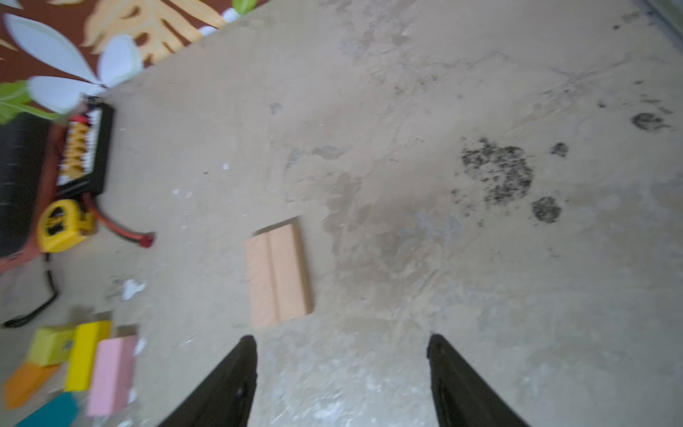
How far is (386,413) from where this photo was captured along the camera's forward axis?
0.571ft

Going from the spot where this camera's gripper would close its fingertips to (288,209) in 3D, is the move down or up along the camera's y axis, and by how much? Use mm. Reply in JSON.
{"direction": "up", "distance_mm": 53}

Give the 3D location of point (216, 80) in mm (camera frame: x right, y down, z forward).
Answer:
(-169, -169, 329)

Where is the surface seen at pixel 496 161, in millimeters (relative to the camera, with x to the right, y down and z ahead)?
(130, -40, 201)

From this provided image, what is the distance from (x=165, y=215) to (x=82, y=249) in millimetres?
133

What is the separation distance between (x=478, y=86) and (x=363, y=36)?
141mm

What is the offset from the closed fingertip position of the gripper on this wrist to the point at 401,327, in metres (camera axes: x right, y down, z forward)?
(0.048, 0.033, 0.092)

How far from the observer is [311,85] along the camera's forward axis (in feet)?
0.915

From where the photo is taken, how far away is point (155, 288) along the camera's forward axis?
26.1cm

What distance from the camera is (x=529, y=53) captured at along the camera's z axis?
21.9cm

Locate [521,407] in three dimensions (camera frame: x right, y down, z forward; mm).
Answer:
(117, 119, 156)

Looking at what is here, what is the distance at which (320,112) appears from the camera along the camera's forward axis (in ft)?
0.868

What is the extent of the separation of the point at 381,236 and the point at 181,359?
22.0 cm

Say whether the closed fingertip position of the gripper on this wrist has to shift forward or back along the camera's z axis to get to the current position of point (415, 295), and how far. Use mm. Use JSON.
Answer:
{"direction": "forward", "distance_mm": 95}

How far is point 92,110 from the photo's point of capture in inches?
13.95

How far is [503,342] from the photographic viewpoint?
0.548 feet

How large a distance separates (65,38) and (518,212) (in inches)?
24.63

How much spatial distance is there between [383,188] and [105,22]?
474mm

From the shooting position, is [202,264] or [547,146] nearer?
[547,146]

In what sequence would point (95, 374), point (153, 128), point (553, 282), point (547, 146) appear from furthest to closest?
point (153, 128), point (95, 374), point (547, 146), point (553, 282)

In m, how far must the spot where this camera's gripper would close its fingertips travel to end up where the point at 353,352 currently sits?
0.111

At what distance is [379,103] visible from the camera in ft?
0.811

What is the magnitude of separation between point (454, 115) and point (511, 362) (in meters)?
0.188

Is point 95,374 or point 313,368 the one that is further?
point 95,374

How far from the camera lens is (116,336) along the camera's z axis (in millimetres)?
259

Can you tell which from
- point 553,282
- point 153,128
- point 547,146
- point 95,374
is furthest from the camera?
point 153,128

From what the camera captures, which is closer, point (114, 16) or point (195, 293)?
point (195, 293)
